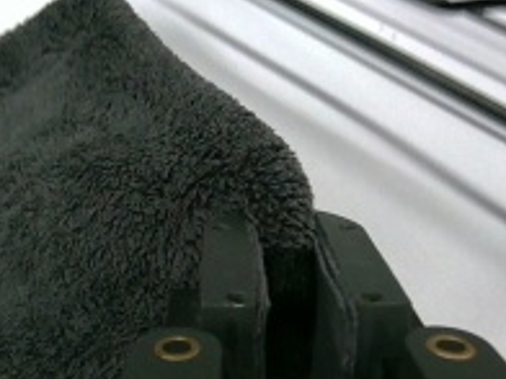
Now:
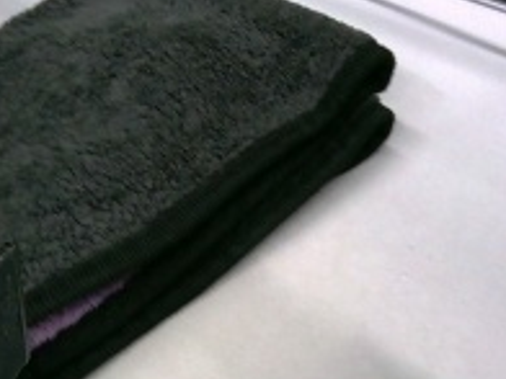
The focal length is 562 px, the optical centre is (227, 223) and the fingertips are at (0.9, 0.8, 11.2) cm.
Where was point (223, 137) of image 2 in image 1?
[108, 363]
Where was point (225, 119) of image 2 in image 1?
[114, 330]
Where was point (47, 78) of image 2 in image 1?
out of view
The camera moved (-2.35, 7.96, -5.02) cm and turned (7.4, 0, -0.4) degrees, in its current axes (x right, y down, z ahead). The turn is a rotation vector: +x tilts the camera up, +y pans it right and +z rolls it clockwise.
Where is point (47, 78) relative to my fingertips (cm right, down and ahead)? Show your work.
Match in image 1: out of view, so can't triangulate
Depth by eye ~ 19.8 cm
Right of the camera = (x - centre x) * depth / focal length = (47 - 227) * 19.8 / 562 = -6.3 cm
Down from the camera = (y - centre y) * depth / focal length = (78 - 223) * 19.8 / 562 = -5.1 cm
Offset = (right, down, depth) - fingertips = (-6.3, -5.1, 19.8) - (0.9, 0.8, 11.2) = (-7.2, -5.9, 8.6) cm
Between the fingers? no
